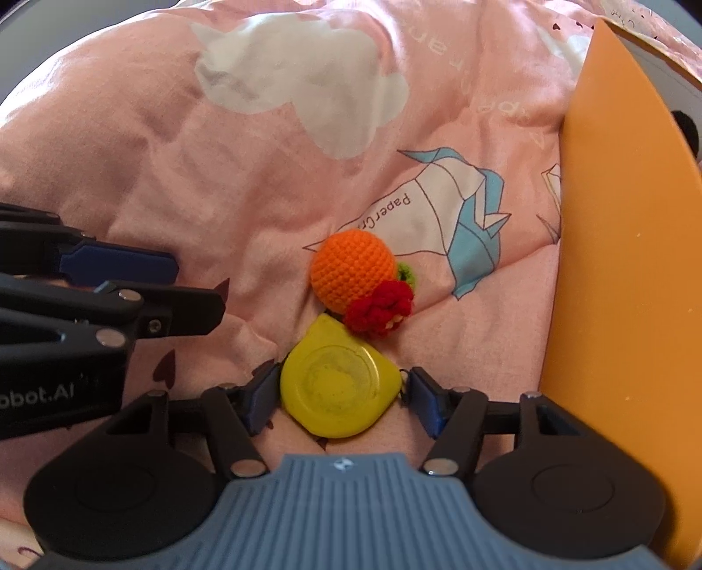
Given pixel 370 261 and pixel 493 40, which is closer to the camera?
pixel 370 261

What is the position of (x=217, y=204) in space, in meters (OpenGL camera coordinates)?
(-0.053, 0.038, -0.126)

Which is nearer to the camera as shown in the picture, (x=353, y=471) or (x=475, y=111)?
(x=353, y=471)

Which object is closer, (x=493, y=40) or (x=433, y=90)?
(x=433, y=90)

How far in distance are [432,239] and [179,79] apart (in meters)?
0.144

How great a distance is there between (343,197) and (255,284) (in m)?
0.060

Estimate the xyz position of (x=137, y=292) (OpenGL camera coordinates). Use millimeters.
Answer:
(-58, 1, -79)

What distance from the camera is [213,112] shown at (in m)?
0.120

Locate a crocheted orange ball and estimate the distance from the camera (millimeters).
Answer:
(351, 272), 124 millimeters

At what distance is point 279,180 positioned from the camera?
0.138 m

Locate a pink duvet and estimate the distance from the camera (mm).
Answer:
(175,184), 117 mm

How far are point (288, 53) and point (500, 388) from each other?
0.190 metres

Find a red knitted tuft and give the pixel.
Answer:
[379,309]

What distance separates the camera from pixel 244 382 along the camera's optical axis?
0.398 feet

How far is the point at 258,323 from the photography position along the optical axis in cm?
14.0

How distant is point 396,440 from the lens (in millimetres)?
117

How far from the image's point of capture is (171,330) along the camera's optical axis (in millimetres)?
93

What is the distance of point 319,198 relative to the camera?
151 mm

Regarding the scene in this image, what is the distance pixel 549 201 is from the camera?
0.163m

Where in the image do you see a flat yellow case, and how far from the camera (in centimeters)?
(338,390), 11.6 centimeters

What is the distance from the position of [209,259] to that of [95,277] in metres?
0.049
